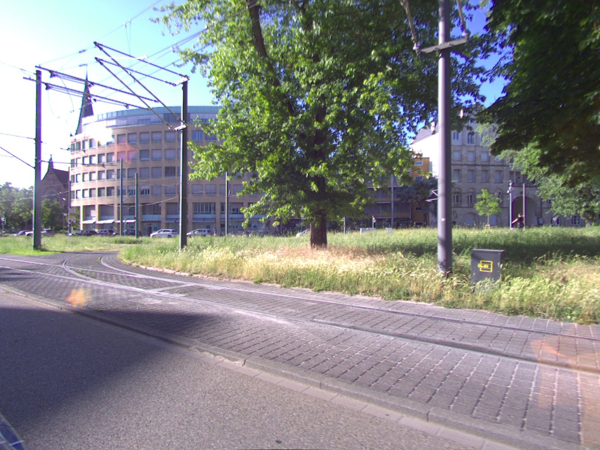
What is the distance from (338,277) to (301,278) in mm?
1020

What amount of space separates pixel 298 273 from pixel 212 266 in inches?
133

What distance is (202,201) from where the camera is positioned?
73.8 m

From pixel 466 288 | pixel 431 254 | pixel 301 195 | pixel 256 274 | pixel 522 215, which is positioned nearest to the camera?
pixel 466 288

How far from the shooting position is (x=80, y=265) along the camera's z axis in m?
15.0

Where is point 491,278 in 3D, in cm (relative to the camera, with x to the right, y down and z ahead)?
(372, 101, 748)

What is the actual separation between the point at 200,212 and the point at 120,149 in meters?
21.3

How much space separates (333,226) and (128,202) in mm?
41817

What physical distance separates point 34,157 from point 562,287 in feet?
89.4

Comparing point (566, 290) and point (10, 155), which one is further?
point (10, 155)

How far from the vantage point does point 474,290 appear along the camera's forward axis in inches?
295

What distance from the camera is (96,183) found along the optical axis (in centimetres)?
7797

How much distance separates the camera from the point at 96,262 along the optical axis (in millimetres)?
16537

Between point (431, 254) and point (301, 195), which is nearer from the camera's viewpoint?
point (431, 254)

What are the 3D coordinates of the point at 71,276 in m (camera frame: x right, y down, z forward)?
(-7.15, 1.58, 11.37)

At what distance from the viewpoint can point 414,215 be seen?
7862cm

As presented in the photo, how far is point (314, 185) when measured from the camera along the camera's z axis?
10.5 m

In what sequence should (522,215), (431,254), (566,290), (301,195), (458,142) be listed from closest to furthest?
(566,290), (431,254), (301,195), (522,215), (458,142)

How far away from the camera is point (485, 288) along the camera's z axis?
23.4ft

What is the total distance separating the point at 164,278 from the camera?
10.9 m

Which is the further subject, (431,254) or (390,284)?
(431,254)

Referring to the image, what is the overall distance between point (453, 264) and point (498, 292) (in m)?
1.24

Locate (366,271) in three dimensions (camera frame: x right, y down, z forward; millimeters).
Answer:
(1518, 1048, 8703)
